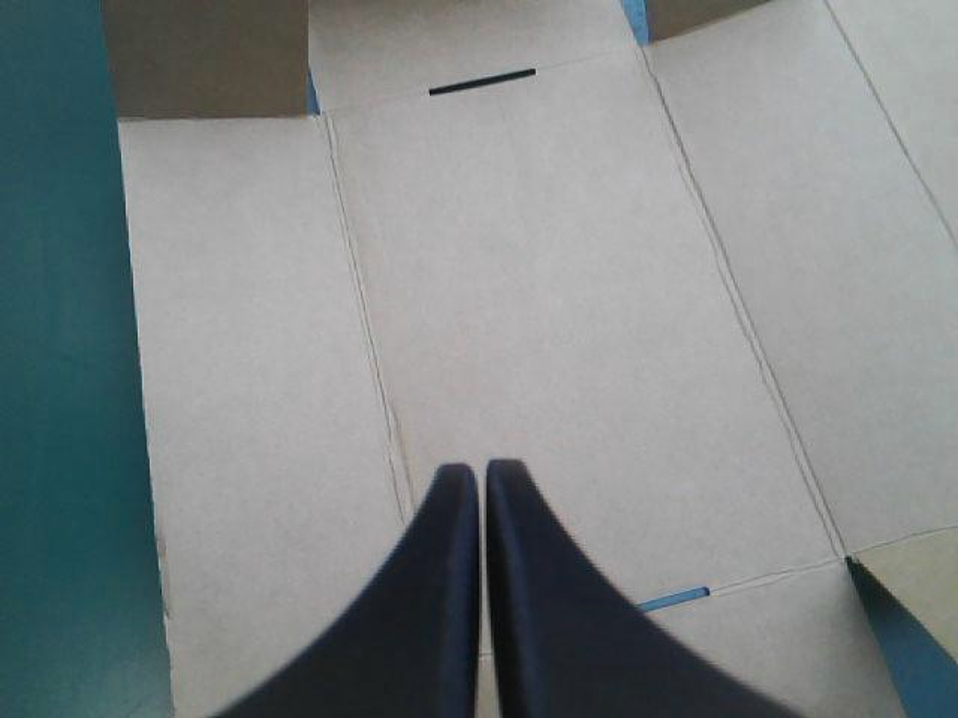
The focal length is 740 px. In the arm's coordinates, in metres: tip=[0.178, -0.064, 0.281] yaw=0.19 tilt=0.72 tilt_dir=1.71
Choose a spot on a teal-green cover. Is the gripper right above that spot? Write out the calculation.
Teal-green cover: at (81, 606)
Going straight down, the gripper lands at: (460, 567)
Offset right in the image ≈ -0.161 m
Offset up in the image ≈ -0.011 m
Image right, in the arm's axes = (cos(yaw), sin(yaw)) = (cos(0.19), sin(0.19)) = (0.982, 0.189)
Image up, in the arm's axes = (-sin(yaw), cos(yaw)) = (-0.189, 0.982)
Move = offset right · image right + offset up · image up = -0.161 · (0.982, 0.189) + (-0.011) · (-0.189, 0.982) = (-0.156, -0.041) m
Target = tip + move = (0.178, -0.064) + (-0.156, -0.041) = (0.022, -0.105) m
Distance to move = √((-0.156)² + (-0.041)²) = 0.161 m
Lined up (within 0.02 m)? 0.161 ≥ 0.02, so no
